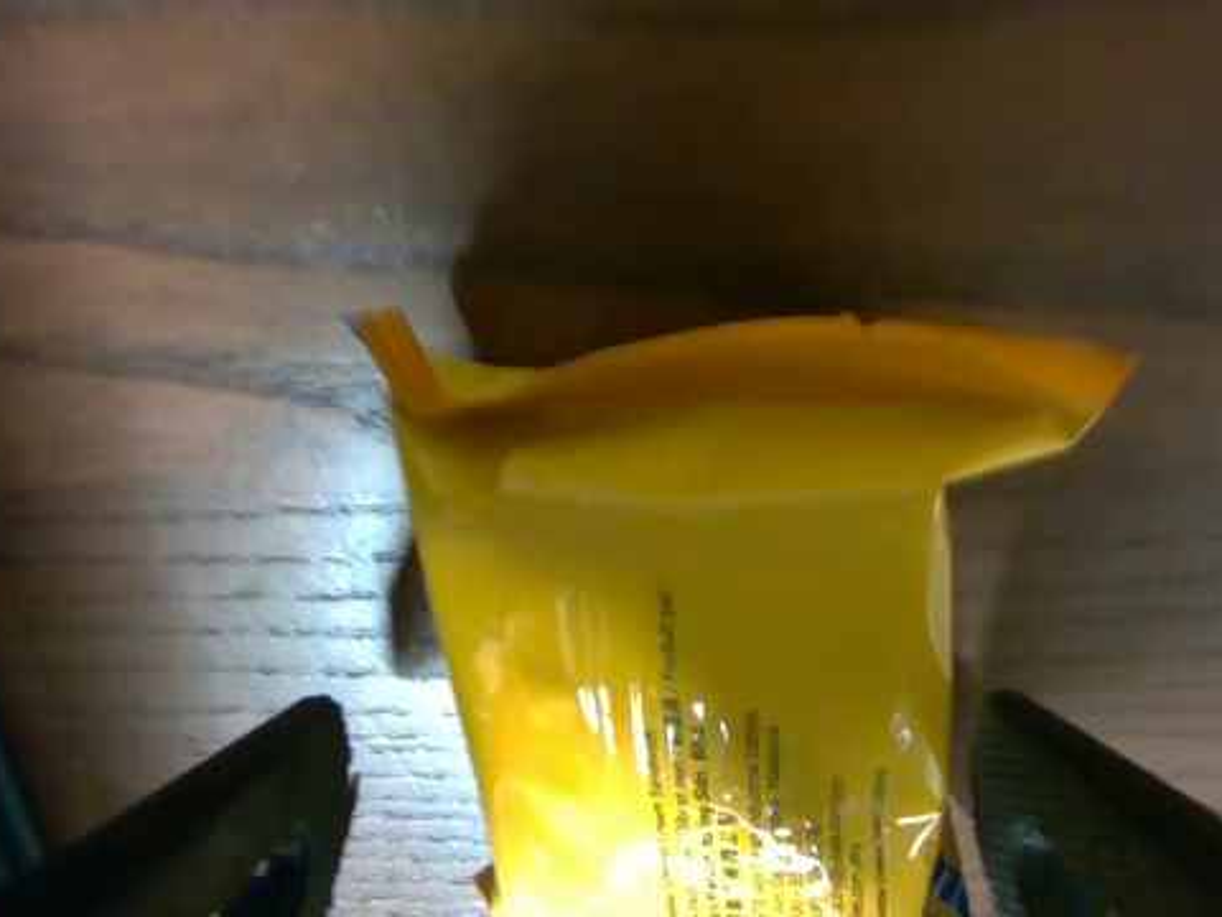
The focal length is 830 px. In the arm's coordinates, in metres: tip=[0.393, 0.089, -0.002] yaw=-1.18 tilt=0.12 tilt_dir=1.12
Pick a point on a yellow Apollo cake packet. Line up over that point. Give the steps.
Yellow Apollo cake packet: pixel (675, 487)
Where the gripper would land: (647, 758)
Gap right in the picture ≈ 0.003 m
Gap up in the picture ≈ 0.040 m
Picture right, in the arm's axes = (cos(yaw), sin(yaw)) = (cos(-1.18), sin(-1.18)) = (0.381, -0.925)
Picture up, in the arm's axes = (-sin(yaw), cos(yaw)) = (0.925, 0.381)
Move = gap right × picture right + gap up × picture up = 0.003 × (0.381, -0.925) + 0.040 × (0.925, 0.381) = (0.038, 0.012) m
New position = tip + move = (0.393, 0.089) + (0.038, 0.012) = (0.431, 0.101) m
Distance to move = √(0.038² + 0.012²) = 0.040 m
Lined up before the move (within 0.02 m)? 0.040 ≥ 0.02, so no
